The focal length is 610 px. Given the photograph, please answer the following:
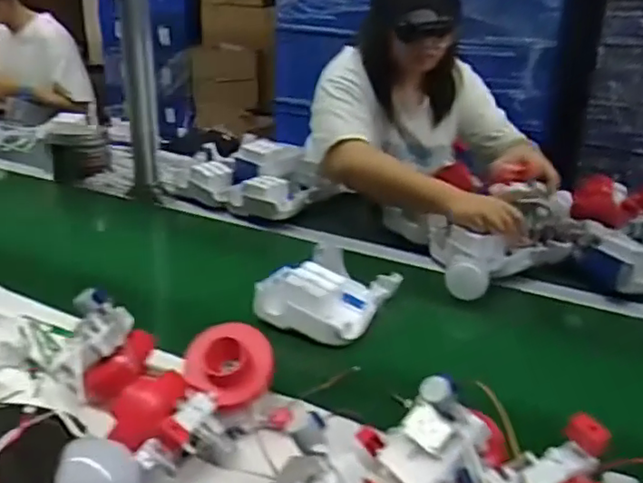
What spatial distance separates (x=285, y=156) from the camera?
1.283 m

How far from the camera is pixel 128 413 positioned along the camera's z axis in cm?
53.1

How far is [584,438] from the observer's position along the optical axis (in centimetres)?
45.3

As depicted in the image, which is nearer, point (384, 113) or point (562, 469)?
point (562, 469)

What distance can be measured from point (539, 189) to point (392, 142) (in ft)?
1.209

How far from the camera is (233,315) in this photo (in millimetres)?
1269

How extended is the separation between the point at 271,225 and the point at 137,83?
37.2 centimetres

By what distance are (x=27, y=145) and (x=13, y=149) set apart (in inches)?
1.44

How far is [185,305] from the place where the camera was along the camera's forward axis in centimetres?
134.5

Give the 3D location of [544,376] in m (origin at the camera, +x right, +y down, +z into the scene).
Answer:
(0.342, 0.206, 0.938)

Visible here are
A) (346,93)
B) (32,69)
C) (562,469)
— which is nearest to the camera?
(562,469)

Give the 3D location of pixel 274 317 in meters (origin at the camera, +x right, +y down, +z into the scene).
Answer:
(-0.060, 0.096, 0.779)

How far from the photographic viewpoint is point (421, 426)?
511 mm

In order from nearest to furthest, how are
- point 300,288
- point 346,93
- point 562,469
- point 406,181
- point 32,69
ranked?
1. point 562,469
2. point 300,288
3. point 406,181
4. point 346,93
5. point 32,69

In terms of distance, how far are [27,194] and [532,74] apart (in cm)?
160.9

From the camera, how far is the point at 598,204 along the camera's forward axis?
107.8 centimetres

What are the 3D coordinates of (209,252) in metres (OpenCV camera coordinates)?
(-0.233, 0.023, 1.267)

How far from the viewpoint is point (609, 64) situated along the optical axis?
208.9 cm

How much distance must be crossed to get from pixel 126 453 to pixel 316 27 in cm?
212.1

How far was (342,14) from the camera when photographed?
2.287 m

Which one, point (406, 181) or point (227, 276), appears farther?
point (227, 276)

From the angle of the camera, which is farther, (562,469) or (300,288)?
(300,288)

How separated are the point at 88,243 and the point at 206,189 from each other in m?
0.270
